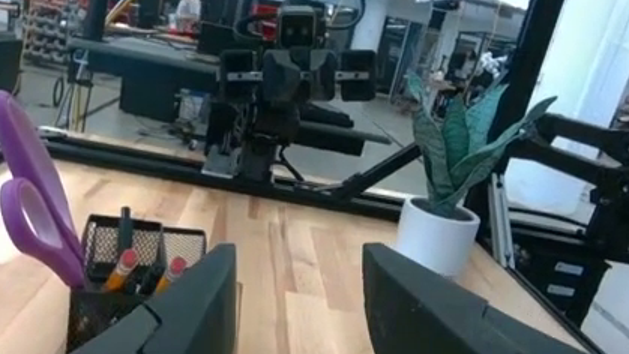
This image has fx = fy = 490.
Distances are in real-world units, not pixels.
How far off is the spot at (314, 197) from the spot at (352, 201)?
5.4 cm
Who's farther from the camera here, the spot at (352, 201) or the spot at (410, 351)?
The spot at (352, 201)
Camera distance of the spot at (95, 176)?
51.9 cm
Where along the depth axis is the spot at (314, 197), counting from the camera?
63.8 cm
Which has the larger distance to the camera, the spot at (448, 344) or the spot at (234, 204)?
The spot at (234, 204)
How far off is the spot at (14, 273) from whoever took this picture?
32.4 cm
